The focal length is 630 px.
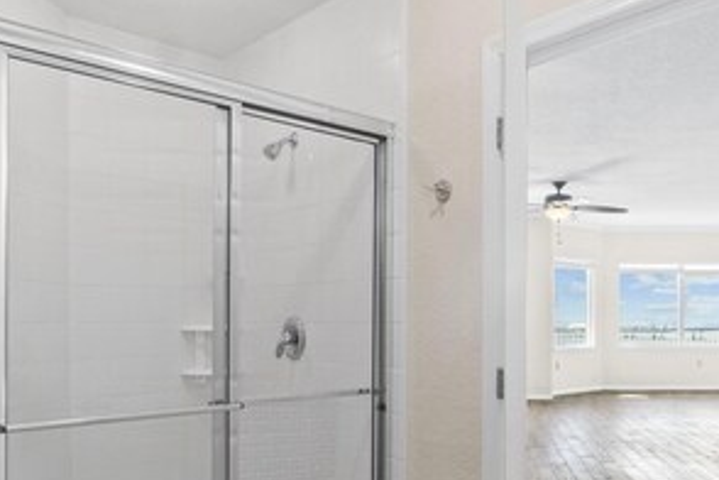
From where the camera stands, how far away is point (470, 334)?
1.97 meters

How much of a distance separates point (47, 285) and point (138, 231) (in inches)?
13.1

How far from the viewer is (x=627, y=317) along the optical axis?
951cm

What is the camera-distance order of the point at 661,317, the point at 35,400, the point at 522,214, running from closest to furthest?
the point at 522,214 → the point at 35,400 → the point at 661,317

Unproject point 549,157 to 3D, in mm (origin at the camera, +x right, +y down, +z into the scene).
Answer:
(1696, -705, 5374)

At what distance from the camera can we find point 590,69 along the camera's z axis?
347 centimetres

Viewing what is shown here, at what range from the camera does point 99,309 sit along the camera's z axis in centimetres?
252

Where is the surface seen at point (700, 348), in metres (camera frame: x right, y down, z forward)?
(5.62, 1.77, 9.25)

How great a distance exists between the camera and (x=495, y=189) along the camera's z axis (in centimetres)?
193

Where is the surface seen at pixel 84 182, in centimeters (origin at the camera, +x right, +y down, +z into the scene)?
(-90, -17, 245)

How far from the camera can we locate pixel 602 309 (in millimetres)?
9452

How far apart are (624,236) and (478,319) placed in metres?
8.56

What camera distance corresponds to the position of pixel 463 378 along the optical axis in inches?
78.0

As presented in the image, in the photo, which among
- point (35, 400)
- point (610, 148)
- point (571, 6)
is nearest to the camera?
point (571, 6)

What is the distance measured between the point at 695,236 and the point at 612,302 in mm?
1760

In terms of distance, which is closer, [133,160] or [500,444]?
[500,444]

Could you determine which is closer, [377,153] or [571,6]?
[571,6]

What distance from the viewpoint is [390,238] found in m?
2.31

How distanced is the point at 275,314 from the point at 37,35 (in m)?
1.04

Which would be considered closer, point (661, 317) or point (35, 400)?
point (35, 400)

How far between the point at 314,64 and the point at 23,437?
1756mm

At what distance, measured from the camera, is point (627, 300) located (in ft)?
31.2

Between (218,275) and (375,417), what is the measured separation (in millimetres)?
727
